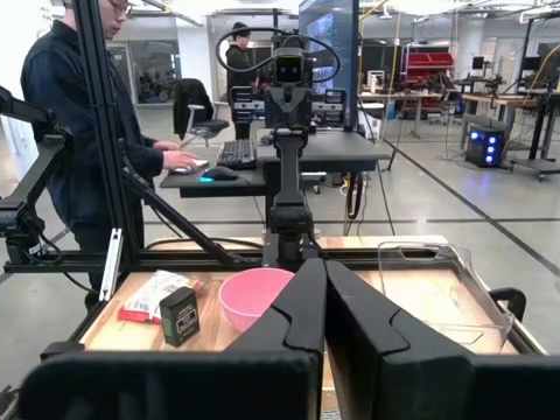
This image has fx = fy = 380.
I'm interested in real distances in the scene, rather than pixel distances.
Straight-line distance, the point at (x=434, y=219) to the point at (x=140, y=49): 4.05 m.
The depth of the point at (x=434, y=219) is 3.18 m.
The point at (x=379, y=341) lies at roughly 0.06 m from the camera.
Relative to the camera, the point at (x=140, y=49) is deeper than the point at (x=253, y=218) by 1.55 m.
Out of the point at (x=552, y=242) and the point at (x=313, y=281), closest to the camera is the point at (x=313, y=281).
